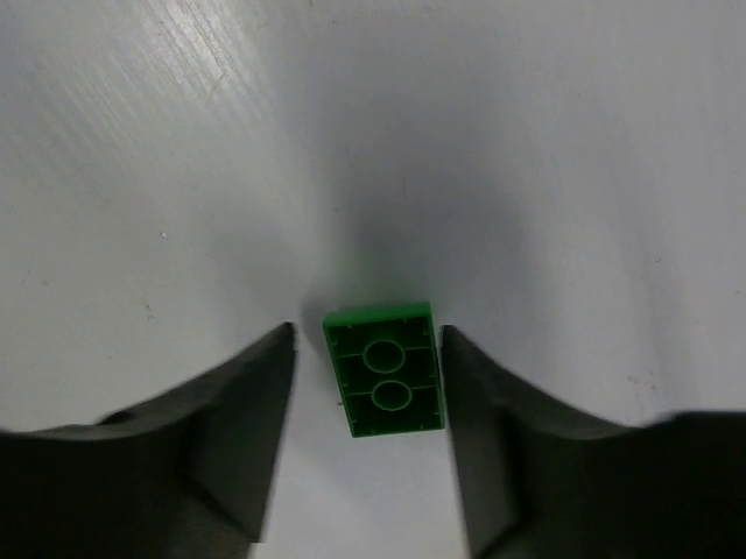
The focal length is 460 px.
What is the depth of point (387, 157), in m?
0.13
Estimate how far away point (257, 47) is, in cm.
11.7
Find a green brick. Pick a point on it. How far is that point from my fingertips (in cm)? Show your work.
Where the fingertips would meet: pixel (365, 334), depth ~ 14.9 cm
Green brick: pixel (381, 346), depth ~ 14.2 cm
Forward = object depth - fingertip depth = 14.2 - 14.9 = -0.7 cm
Right of the fingertips ~ 0.5 cm
Down from the fingertips ~ 0.3 cm
Distance = sqrt(forward**2 + right**2 + down**2) = sqrt((-0.7)**2 + 0.5**2 + 0.3**2) = 0.9 cm
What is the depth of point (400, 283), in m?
0.15
